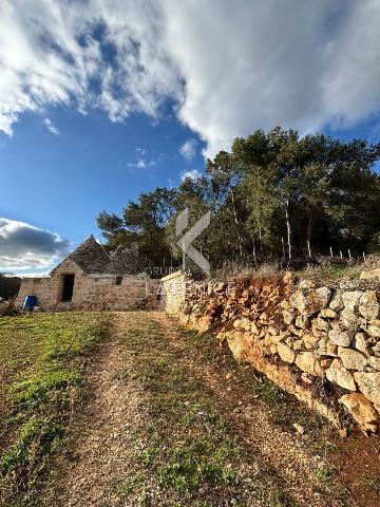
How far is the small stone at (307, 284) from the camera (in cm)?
540.2
